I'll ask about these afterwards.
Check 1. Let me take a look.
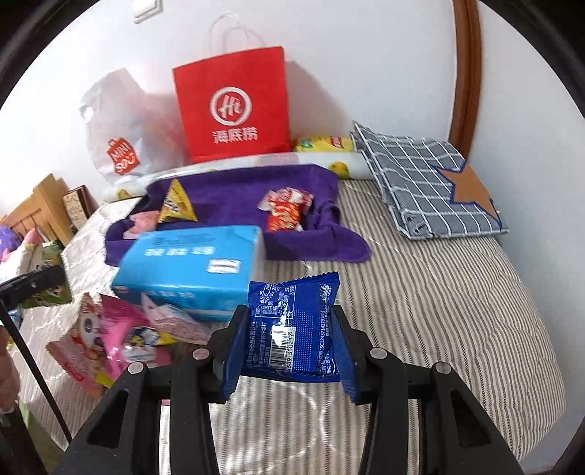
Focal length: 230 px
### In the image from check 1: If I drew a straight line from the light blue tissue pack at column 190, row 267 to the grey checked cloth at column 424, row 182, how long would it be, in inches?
15.5 in

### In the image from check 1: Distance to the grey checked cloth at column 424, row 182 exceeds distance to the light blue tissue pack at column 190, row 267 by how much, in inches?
6.1 in

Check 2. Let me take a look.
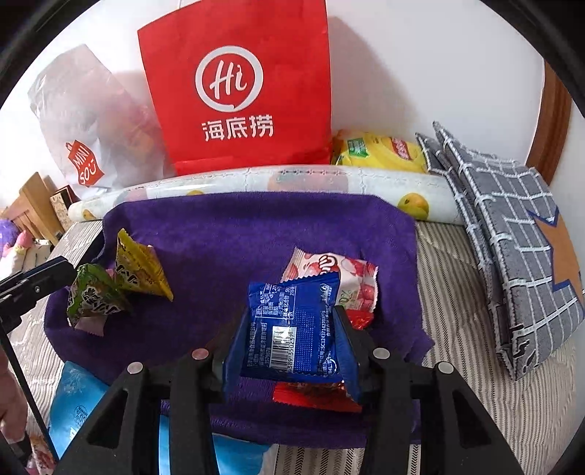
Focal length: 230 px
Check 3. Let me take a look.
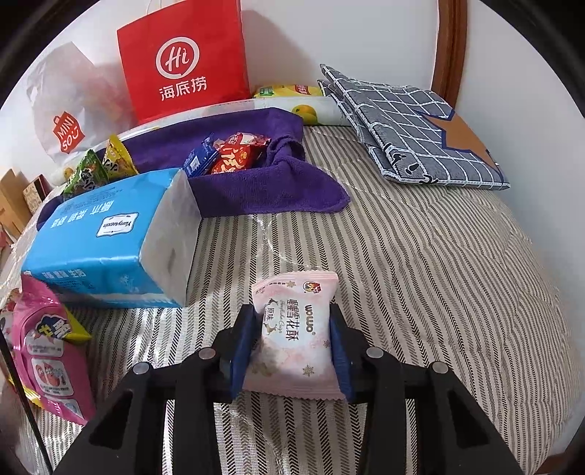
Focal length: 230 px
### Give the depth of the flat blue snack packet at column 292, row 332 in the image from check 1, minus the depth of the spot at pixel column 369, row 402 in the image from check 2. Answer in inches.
1.6 in

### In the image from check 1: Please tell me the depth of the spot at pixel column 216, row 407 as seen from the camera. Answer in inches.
5.8 in

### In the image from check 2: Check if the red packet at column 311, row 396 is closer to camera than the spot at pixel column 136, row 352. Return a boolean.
True

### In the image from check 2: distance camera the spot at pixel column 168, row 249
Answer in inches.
8.8 in

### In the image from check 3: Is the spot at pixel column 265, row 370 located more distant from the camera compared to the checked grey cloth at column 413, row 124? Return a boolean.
False

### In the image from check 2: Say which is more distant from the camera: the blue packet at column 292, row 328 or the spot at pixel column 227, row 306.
The spot at pixel column 227, row 306

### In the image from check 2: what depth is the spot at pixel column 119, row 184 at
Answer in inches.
10.5 in

